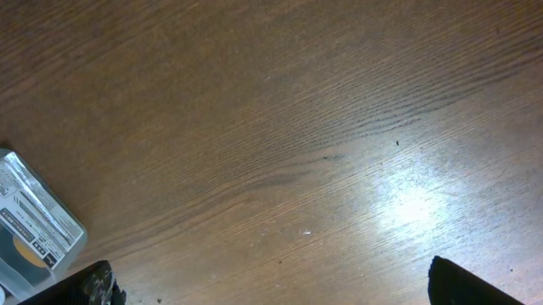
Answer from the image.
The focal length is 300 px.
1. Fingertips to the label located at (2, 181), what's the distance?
Close to 0.239 metres.
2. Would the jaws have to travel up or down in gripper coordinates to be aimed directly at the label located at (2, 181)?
Move down.
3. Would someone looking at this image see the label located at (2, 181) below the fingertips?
No.
